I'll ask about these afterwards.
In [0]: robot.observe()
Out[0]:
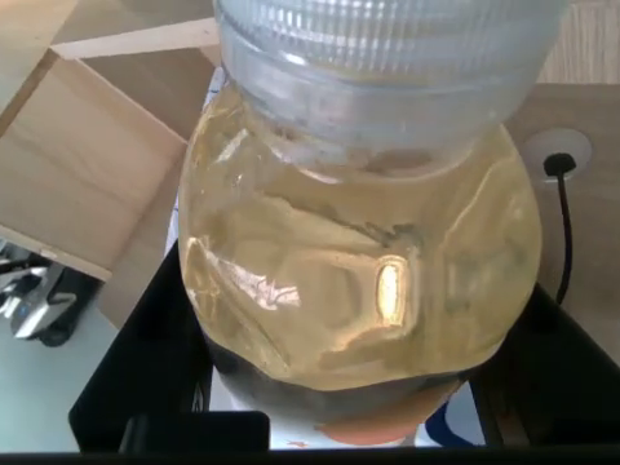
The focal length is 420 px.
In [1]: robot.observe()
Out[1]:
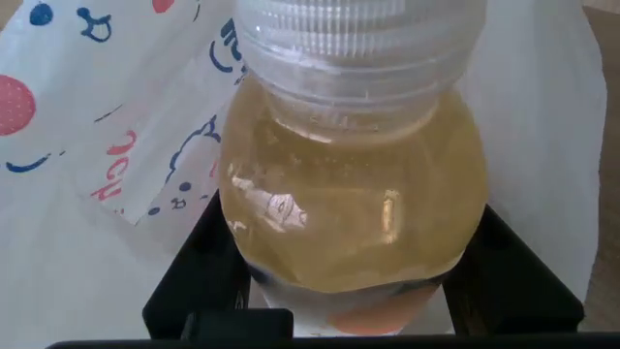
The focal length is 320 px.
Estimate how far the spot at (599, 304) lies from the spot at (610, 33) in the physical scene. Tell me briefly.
Roughly 23.2 centimetres in a straight line.
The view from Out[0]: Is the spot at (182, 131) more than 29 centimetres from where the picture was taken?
yes
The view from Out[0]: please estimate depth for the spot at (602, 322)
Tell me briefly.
The camera is 32.8 centimetres from the spot at (602, 322).
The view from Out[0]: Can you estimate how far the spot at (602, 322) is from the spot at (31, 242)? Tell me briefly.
74.3 centimetres
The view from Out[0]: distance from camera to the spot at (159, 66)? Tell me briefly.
I'd say 66.7 centimetres.
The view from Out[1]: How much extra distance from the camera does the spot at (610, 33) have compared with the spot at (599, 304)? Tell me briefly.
10.1 centimetres.
